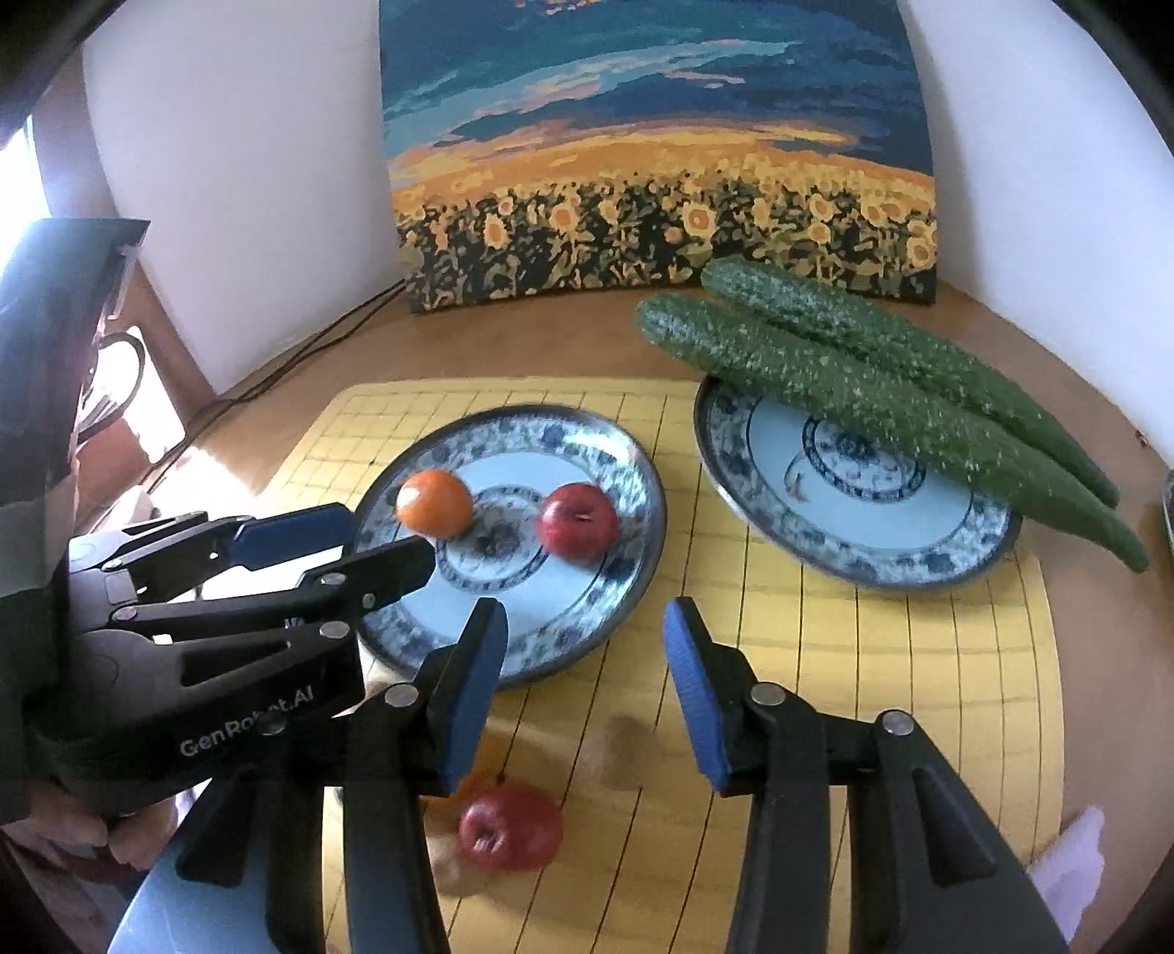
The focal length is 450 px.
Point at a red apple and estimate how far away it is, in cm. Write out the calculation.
Position in the image: (577, 518)
Opposite edges: (537, 522), (618, 522)
Span in the image = 618 - 537 = 81 px
Real span ≈ 3.0 cm
Depth = focal length · real span / span in the image = 450 · 3.0 / 81 = 16.7 cm
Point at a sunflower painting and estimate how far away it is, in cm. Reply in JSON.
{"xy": [564, 144], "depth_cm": 29.0}
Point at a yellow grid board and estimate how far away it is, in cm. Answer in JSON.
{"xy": [642, 875], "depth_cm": 10.3}
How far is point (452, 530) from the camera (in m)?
0.187
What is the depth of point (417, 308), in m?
0.392
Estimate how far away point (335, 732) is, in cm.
6.6
